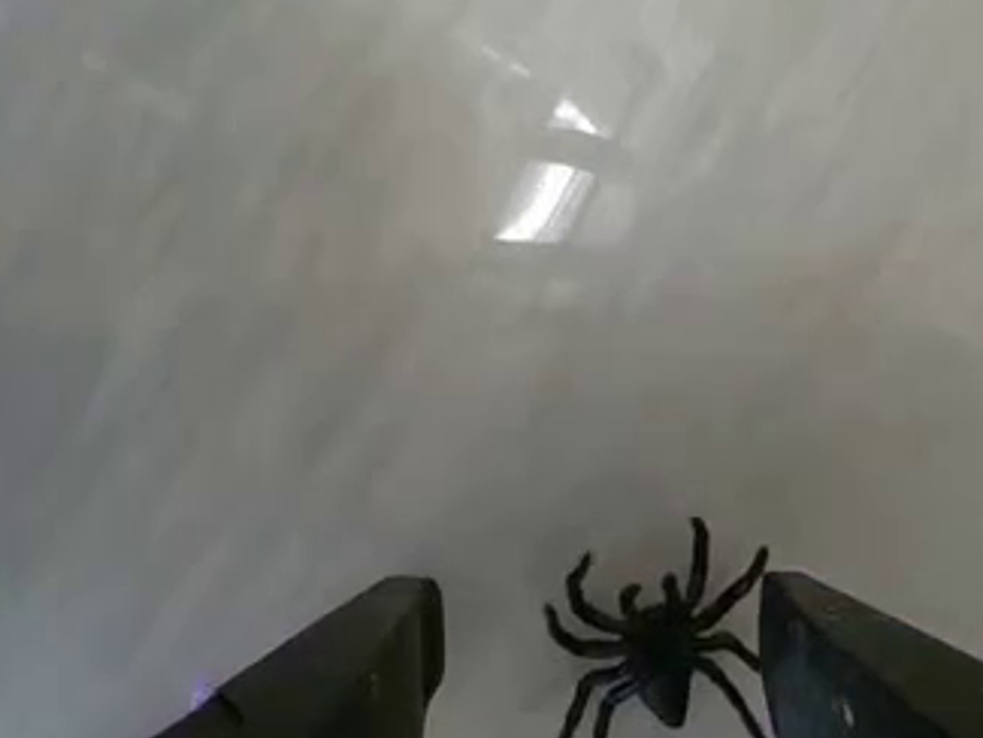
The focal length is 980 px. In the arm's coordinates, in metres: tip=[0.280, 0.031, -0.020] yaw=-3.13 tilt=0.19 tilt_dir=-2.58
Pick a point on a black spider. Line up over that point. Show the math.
Black spider: pixel (651, 642)
Where the gripper would land: (592, 613)
Gap right in the picture ≈ 0.004 m
Gap up in the picture ≈ 0.001 m
Picture right, in the arm's axes = (cos(yaw), sin(yaw)) = (cos(-3.13), sin(-3.13)) = (-1.000, -0.012)
Picture up, in the arm's axes = (-sin(yaw), cos(yaw)) = (0.012, -1.000)
Move = gap right × picture right + gap up × picture up = 0.004 × (-1.000, -0.012) + 0.001 × (0.012, -1.000) = (-0.004, -0.001) m
Goal = tip + move = (0.280, 0.031) + (-0.004, -0.001) = (0.276, 0.030) m
Distance to move = √((-0.004)² + (-0.001)²) = 0.004 m
Lined up before the move (within 0.02 m)? 0.004 < 0.02, so yes
